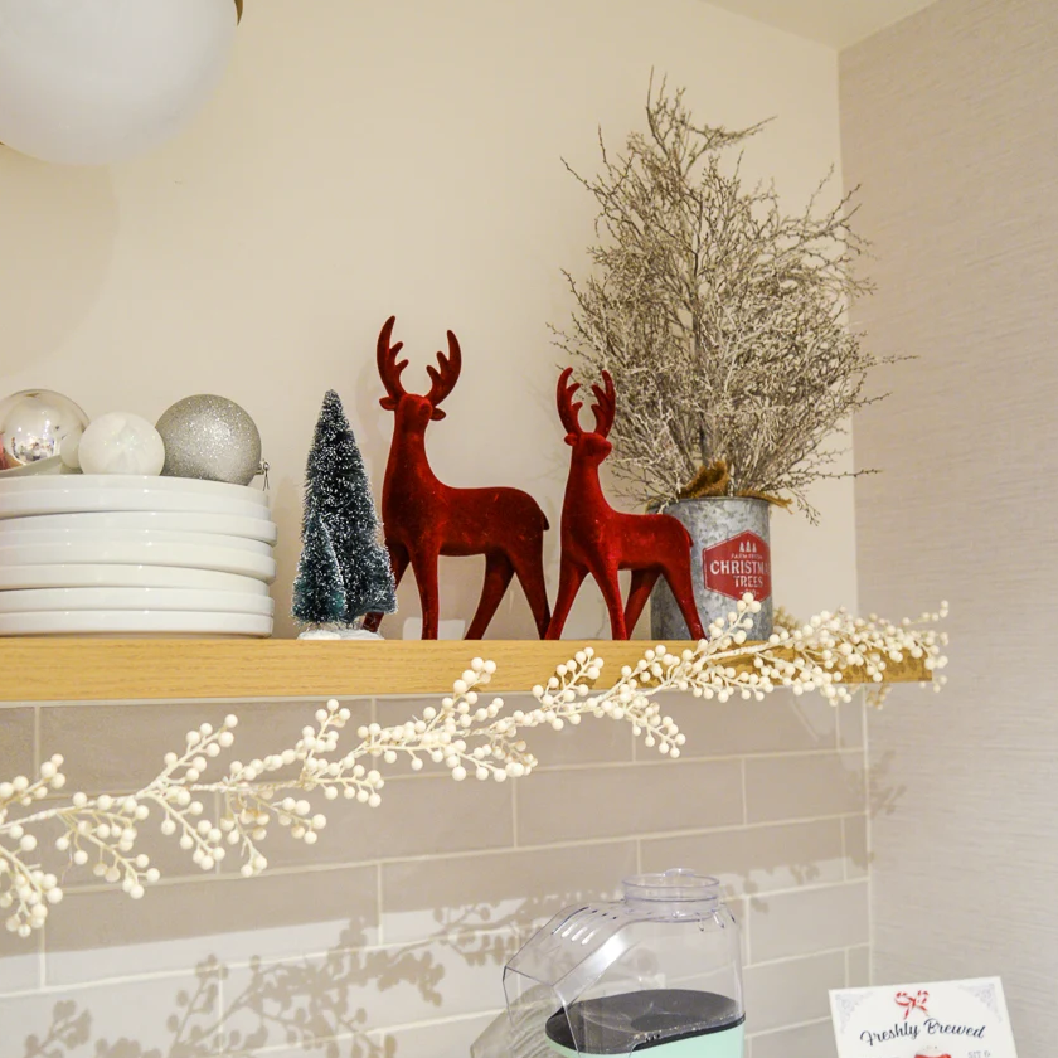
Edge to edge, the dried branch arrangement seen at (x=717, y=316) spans 0.24 m.
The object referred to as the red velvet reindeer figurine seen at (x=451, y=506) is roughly 0.25 m long.
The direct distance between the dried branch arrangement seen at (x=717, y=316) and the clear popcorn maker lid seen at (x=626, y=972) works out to 0.51 m.
